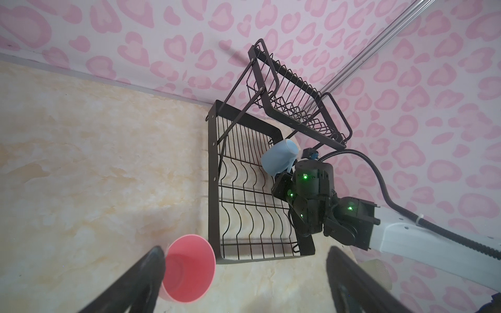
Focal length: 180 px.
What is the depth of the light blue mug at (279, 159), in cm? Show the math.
True size ≈ 12.2 cm
Edge pixels: (265, 171), (297, 146)
Size in the image = √((297 - 265)² + (171 - 146)²) = 41 px
Depth = focal length × true size / size in the image = 180 × 12.2 / 41 = 53.6 cm
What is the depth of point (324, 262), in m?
0.56
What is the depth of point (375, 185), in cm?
67.8
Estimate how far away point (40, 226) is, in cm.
25.2
